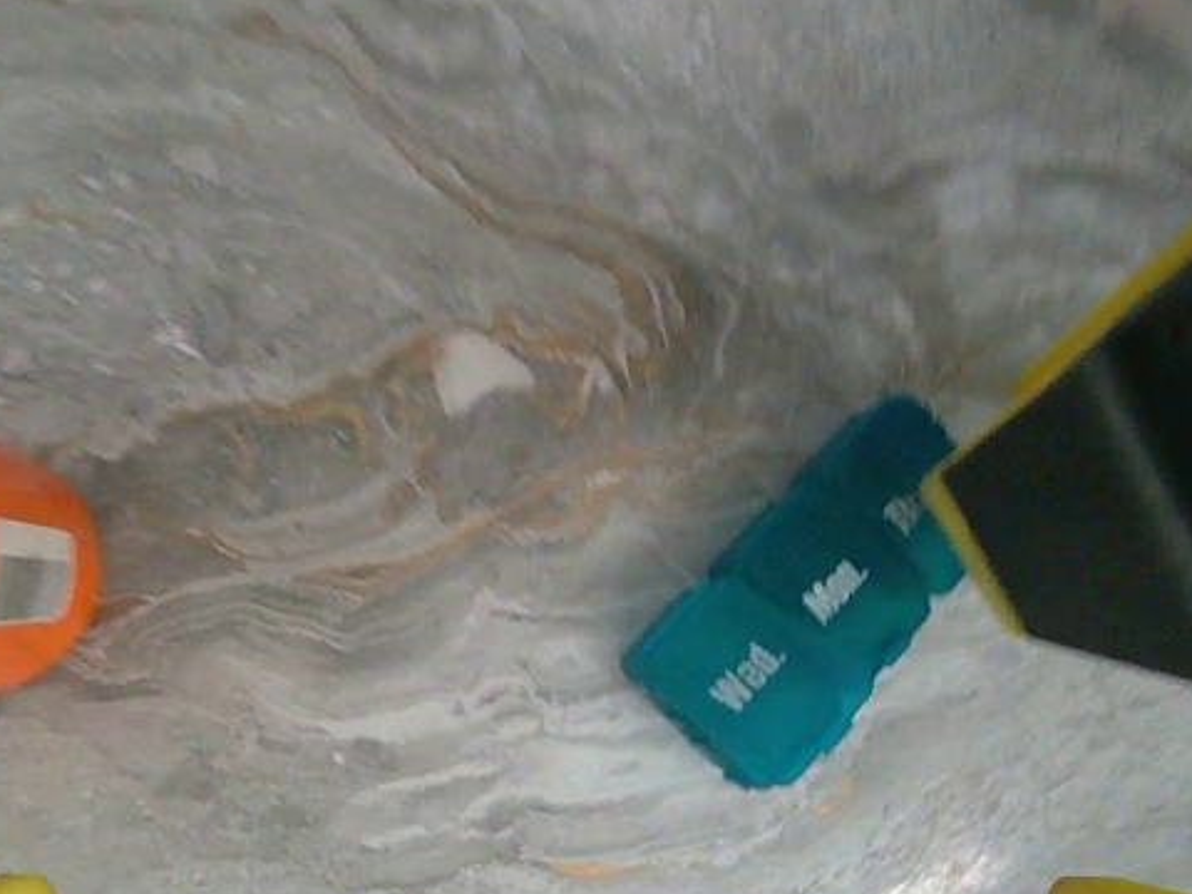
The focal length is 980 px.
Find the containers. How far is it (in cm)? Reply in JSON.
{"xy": [793, 624], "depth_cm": 19.8}
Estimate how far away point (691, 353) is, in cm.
22.7
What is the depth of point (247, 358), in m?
0.210
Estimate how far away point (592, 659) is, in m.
0.219
